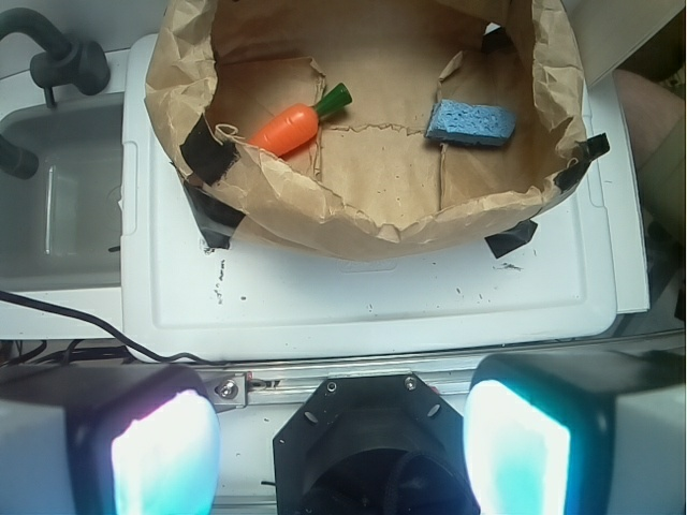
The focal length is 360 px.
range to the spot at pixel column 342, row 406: 26.6 cm.
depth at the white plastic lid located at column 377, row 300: 28.6 cm.
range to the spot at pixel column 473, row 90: 29.5 cm.
